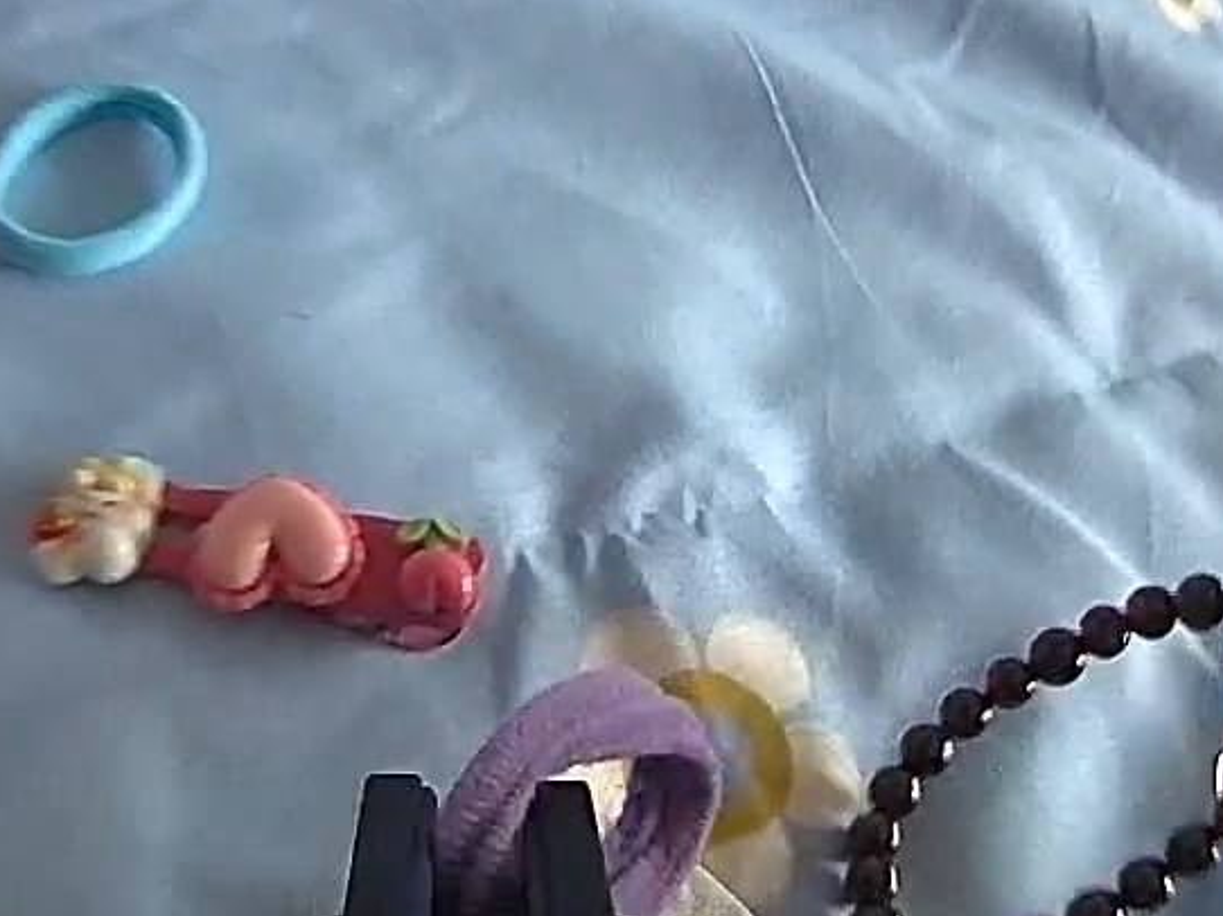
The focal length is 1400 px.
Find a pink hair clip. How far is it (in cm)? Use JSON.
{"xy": [276, 538], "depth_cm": 17.9}
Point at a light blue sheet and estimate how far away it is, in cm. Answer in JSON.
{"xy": [865, 231], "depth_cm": 25.6}
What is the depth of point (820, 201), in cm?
25.5
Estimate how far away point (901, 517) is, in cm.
22.1
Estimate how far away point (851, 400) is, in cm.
23.3
